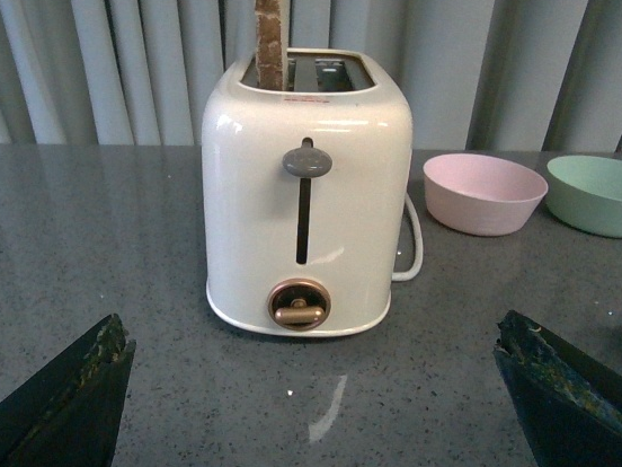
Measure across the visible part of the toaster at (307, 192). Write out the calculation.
True size: about 11.9 cm
Endpoints: (203, 192), (405, 192)
Size in pixels = 405 - 203 = 202 px
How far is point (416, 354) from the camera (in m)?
0.300
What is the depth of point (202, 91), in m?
0.617
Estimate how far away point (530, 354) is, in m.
0.087
